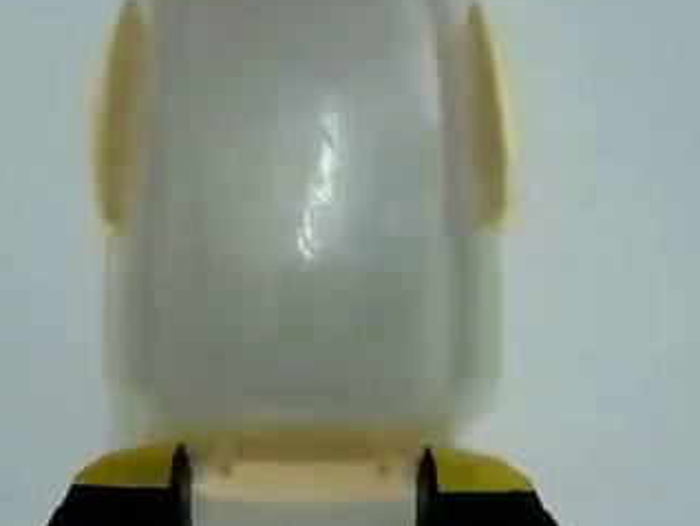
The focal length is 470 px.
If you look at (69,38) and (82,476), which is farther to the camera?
(69,38)

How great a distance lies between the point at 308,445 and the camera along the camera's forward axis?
0.118 metres

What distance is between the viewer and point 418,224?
5.20 inches

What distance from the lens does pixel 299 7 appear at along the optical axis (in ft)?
0.446

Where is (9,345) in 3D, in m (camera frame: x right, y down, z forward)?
(-0.108, 0.028, 0.120)

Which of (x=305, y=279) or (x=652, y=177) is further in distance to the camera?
(x=652, y=177)

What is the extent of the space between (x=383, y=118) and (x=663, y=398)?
0.485 ft

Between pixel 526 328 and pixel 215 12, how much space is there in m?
0.143

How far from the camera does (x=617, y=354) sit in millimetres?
145

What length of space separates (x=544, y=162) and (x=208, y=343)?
0.393 feet

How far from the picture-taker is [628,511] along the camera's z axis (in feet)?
0.465

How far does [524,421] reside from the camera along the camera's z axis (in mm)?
138

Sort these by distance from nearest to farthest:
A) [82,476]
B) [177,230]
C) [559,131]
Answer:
[82,476], [177,230], [559,131]

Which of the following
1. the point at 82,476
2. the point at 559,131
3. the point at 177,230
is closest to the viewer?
the point at 82,476

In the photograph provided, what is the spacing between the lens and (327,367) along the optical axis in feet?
0.406

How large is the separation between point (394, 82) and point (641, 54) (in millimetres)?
119

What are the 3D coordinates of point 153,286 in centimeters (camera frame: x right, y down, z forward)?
(-5.5, 0.7, 12.4)

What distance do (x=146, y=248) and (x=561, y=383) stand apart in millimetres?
137

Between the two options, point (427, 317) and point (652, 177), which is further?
point (652, 177)

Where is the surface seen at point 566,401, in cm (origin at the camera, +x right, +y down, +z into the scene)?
(7.3, 4.6, 14.1)

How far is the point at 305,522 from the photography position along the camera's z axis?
0.418ft

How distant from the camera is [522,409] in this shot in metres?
0.139

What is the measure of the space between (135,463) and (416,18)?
0.152 meters
